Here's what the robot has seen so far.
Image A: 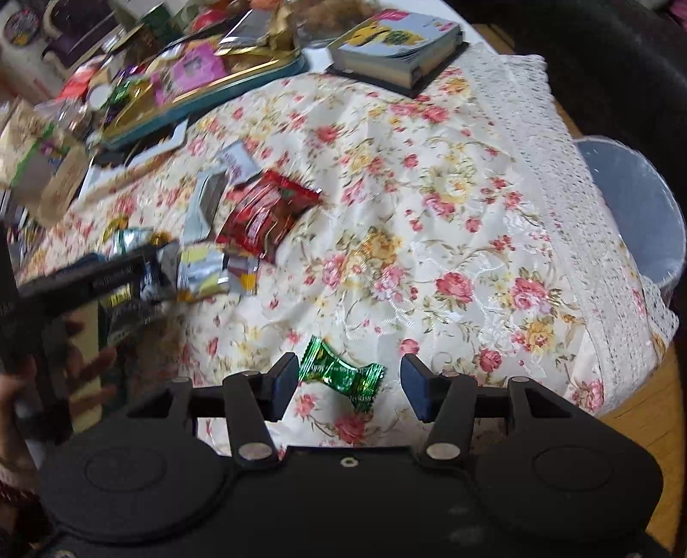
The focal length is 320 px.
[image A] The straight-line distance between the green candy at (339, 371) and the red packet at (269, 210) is 12.8 cm.
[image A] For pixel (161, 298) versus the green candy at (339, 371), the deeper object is pixel (161, 298).
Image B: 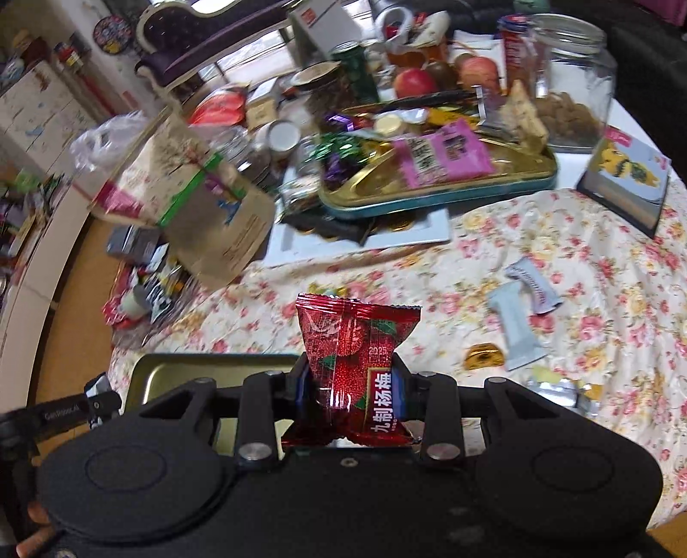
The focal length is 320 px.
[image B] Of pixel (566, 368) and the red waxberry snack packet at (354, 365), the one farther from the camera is pixel (566, 368).
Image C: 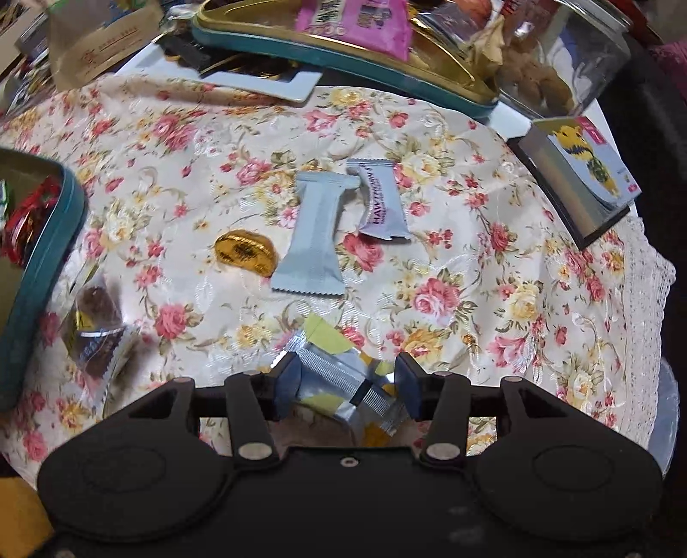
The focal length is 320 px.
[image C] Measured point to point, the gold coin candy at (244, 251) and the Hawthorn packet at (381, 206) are 8.7 cm apart.
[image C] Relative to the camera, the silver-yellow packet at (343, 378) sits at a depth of 14.9 cm.
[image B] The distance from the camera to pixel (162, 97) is 169.9 cm.
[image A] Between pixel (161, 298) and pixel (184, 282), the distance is 3.3 cm.
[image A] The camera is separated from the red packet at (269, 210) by 23.1 cm.
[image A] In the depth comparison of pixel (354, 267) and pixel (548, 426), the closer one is pixel (548, 426).
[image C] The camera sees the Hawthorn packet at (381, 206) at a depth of 19.3 cm.
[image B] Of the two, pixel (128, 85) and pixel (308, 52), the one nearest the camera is pixel (308, 52).
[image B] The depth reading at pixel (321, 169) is 36.5 cm.
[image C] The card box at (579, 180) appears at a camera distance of 21.3 cm.
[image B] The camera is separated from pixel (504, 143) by 32.7 cm.
